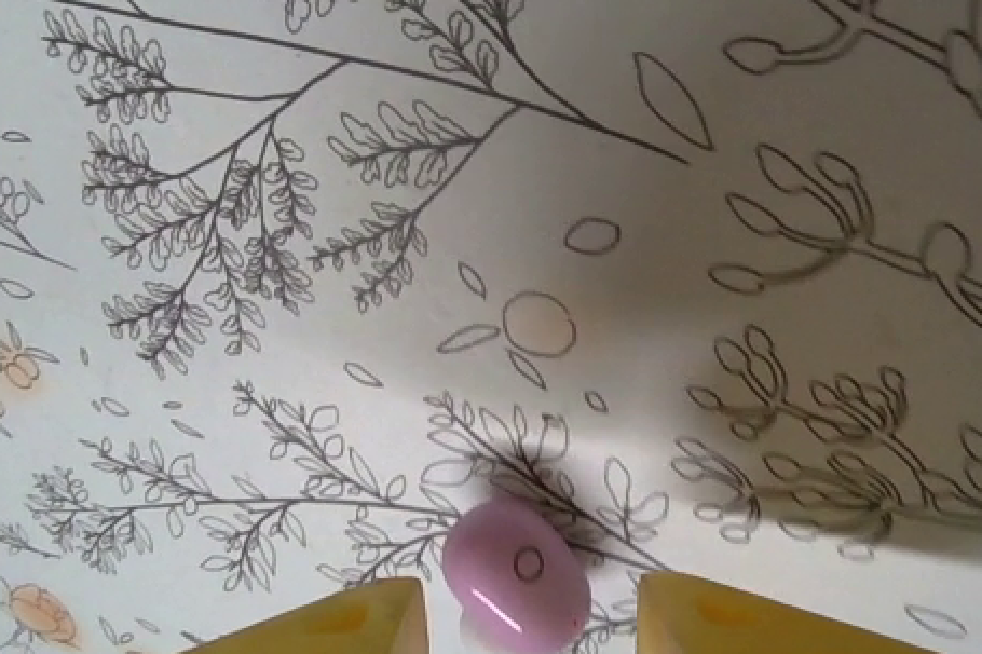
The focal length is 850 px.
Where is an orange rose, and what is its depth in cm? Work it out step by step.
Pixel: (37, 611)
Edge pixels: (12, 593), (75, 635)
Apparent size = √((75 − 12)² + (635 − 593)²) = 76 px
Physical size ≈ 1.6 cm
Distance = focal length × physical size / apparent size = 850 × 1.6 / 76 = 17.9 cm
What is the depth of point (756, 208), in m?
0.084
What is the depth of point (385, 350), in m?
0.110
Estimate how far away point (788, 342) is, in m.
0.090
